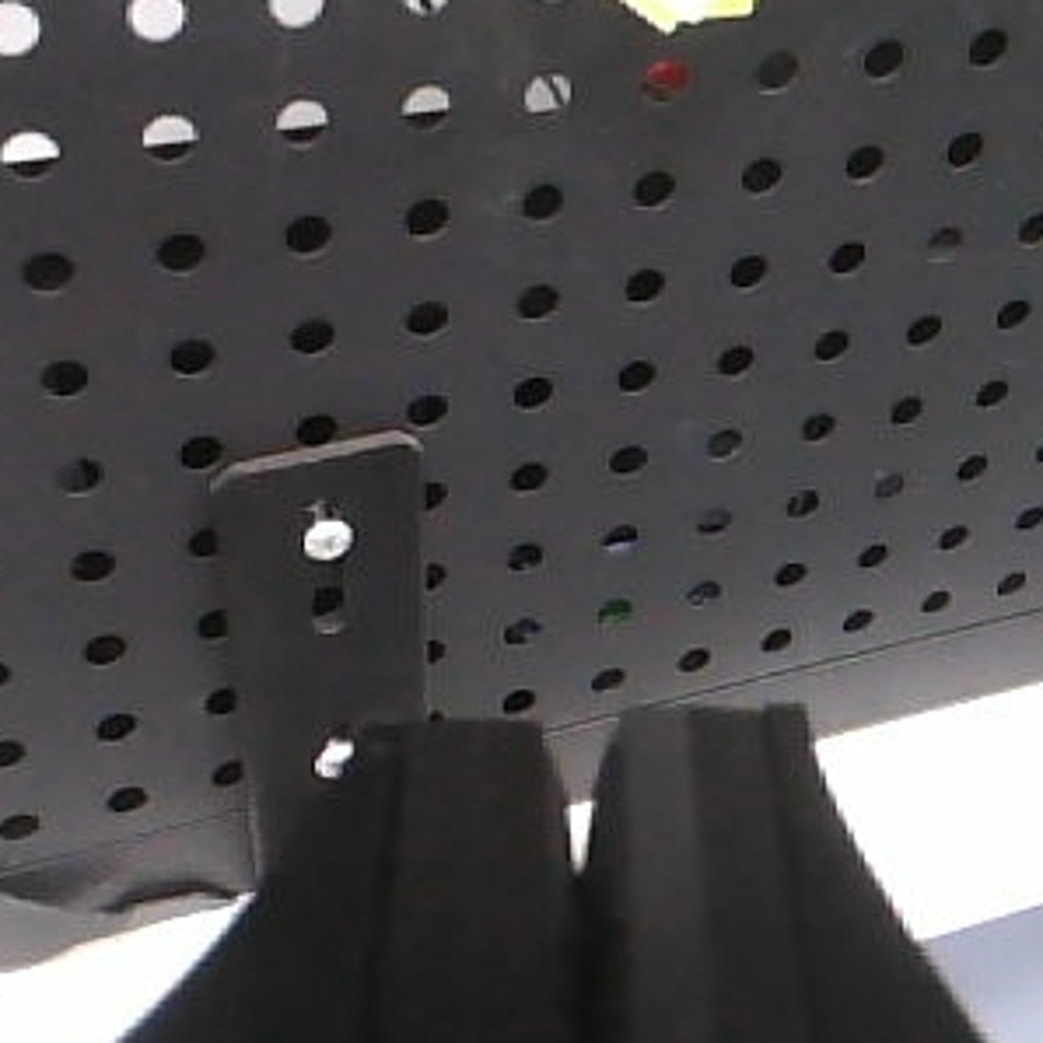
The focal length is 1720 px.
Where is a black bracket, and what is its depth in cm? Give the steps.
Position in the image: (320, 537)
Endpoints: (232, 661), (424, 642)
Apparent size = √((424 - 232)² + (661 - 642)²) = 193 px
Physical size ≈ 2.9 cm
Depth = focal length × physical size / apparent size = 1720 × 2.9 / 193 = 25.8 cm
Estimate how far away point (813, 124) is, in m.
0.239
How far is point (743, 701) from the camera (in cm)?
30.7
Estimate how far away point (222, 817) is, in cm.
27.7
